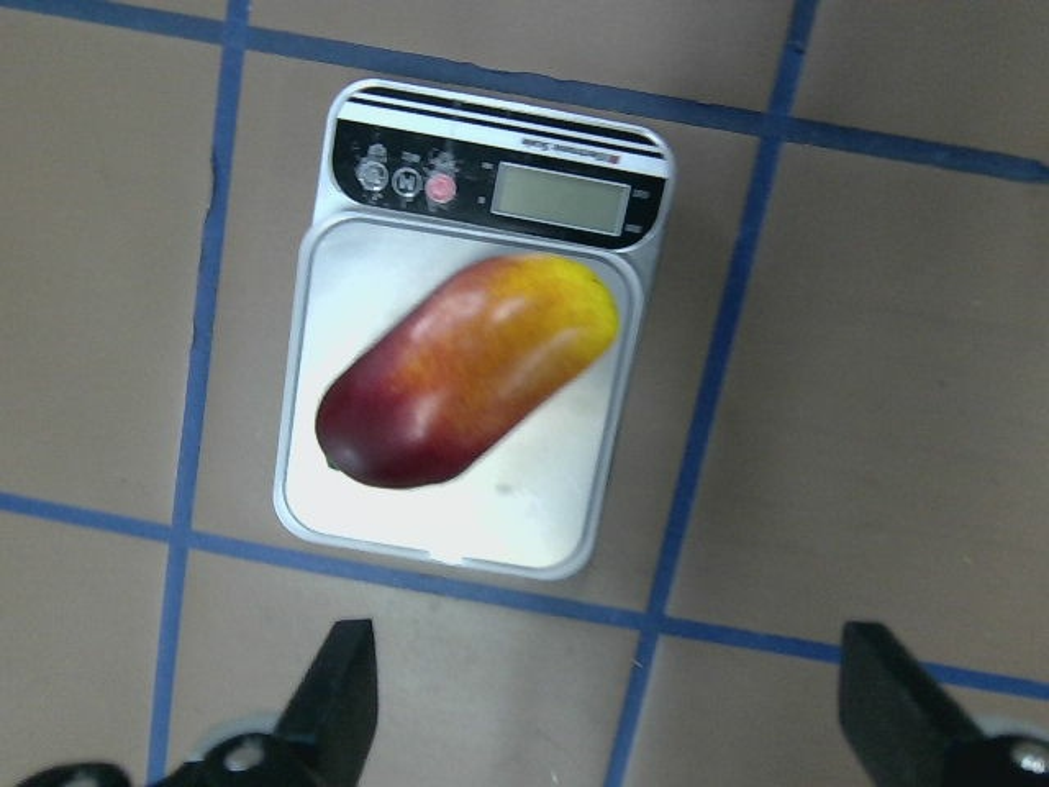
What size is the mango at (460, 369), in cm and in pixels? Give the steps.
Real size ~ 12.5 cm
Edges: (341, 470), (584, 266)
Size in pixels = sqrt((584 - 341)**2 + (470 - 266)**2) = 317 px
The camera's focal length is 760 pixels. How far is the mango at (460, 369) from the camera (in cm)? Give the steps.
Depth = focal length * real size / size in pixels = 760 * 12.5 / 317 = 30.0 cm
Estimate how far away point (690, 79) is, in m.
0.329
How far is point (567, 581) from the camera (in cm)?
37.2
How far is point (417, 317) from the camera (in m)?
0.300
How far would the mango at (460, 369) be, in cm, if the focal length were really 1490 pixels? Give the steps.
Depth = focal length * real size / size in pixels = 1490 * 12.5 / 317 = 58.8 cm
